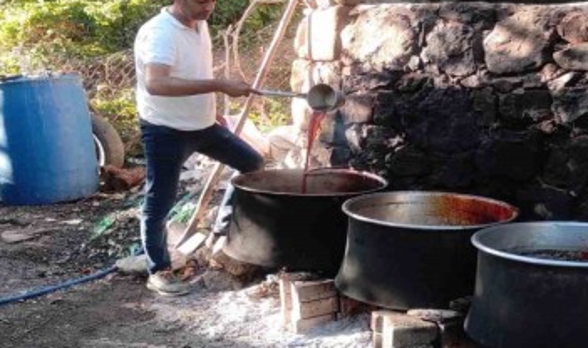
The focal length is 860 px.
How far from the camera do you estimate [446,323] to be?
3.38 meters

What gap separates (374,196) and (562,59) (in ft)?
3.47

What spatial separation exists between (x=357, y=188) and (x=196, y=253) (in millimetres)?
1086

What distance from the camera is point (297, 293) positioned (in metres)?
4.02

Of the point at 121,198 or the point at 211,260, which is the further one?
the point at 121,198

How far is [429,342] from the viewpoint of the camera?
3390mm

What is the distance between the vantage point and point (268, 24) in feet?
38.5

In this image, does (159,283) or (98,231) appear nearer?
(159,283)

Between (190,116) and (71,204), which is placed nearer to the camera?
(190,116)

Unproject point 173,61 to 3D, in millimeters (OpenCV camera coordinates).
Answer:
(-592, -565, 4347)

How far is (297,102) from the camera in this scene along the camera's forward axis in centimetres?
540

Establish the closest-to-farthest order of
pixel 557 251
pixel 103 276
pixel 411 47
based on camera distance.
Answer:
pixel 557 251, pixel 411 47, pixel 103 276

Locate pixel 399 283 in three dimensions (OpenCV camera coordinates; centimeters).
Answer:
(43, 44, 351)

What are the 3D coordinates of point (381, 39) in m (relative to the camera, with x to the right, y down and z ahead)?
(0.46, -0.72, 4.52)

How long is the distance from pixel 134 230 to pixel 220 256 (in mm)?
1331

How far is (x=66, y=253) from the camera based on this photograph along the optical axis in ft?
19.1

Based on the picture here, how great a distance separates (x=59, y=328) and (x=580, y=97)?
108 inches

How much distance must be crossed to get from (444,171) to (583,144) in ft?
2.83

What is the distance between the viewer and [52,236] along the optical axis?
20.2 feet

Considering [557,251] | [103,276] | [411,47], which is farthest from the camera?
[103,276]

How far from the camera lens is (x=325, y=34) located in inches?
193

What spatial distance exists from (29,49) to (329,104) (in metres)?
7.40

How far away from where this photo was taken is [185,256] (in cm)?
502
